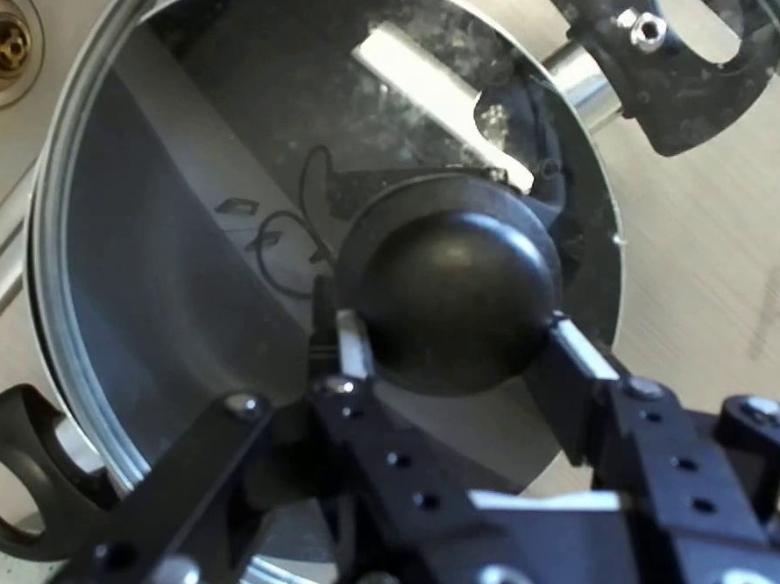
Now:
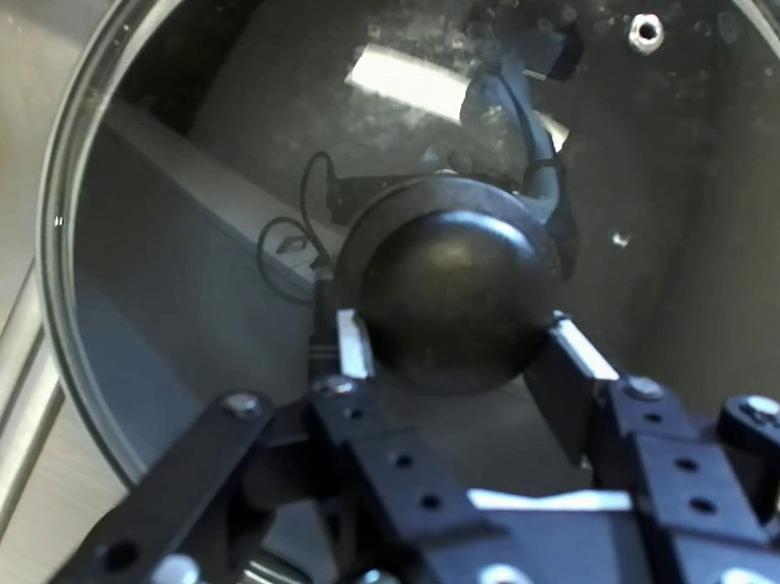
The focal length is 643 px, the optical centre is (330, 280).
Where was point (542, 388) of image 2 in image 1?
on the gripper
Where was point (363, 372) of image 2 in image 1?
moved
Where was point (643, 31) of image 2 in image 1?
moved
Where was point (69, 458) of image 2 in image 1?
[8, 342]
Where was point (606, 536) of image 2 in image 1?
on the gripper
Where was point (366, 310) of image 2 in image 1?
moved
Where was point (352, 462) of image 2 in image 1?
on the gripper
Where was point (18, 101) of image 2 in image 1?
[71, 32]
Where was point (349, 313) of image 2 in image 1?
moved
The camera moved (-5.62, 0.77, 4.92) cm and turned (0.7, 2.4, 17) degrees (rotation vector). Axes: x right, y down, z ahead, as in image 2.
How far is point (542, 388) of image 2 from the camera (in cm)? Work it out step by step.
Same point in image 1: it moves with the camera, so can't triangulate
Estimated depth ≈ 16.1 cm
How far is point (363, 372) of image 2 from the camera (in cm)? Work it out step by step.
Same point in image 1: it moved, so can't triangulate
Estimated depth ≈ 13.3 cm
